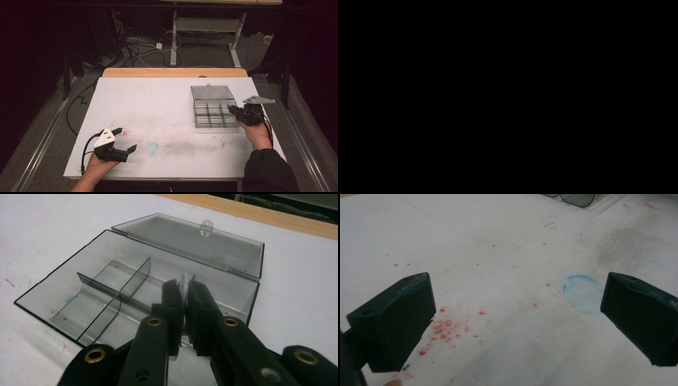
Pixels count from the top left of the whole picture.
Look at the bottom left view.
The image puts the box near [59, 287] at a depth of 0.180 m.
Looking through the camera, the point at [223, 296] is about 0.195 m away.
Measured from the camera, the point at [201, 219] is 0.304 m away.
